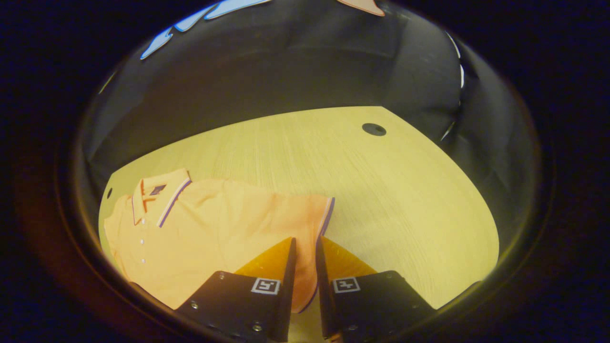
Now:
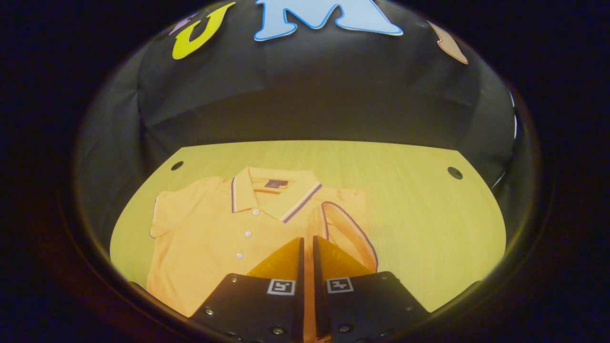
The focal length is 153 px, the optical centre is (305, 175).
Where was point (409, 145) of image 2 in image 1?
[306, 109]
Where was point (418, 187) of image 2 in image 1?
[303, 157]
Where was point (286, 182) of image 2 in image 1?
[164, 186]
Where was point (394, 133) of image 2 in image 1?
[282, 100]
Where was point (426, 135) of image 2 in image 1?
[327, 94]
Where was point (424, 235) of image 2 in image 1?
[305, 226]
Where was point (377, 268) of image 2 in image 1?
hidden
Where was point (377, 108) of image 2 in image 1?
[250, 79]
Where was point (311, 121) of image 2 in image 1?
[188, 114]
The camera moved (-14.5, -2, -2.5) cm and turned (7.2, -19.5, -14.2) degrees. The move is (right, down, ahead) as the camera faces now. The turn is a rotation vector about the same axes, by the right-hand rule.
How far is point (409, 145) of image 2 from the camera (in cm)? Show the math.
Same point in image 1: (306, 109)
Lens distortion: too large to triangulate
Estimated depth ≈ 37.4 cm
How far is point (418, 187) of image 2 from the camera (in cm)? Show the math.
Same point in image 1: (303, 157)
Lens distortion: too large to triangulate
Estimated depth ≈ 24.0 cm
